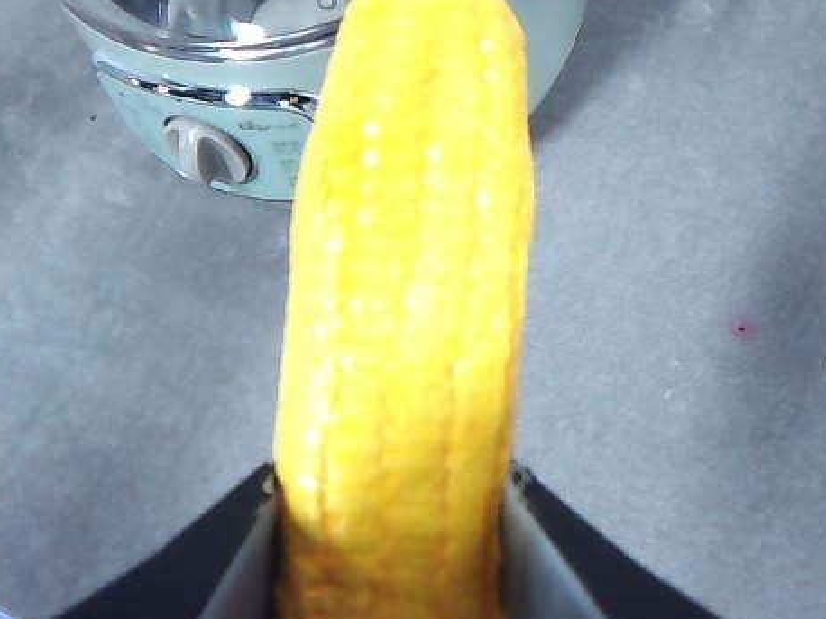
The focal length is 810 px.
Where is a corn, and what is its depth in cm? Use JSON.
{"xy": [415, 183], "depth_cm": 11.1}
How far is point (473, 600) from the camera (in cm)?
11.5
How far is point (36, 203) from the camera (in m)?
0.465
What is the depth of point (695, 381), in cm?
36.0
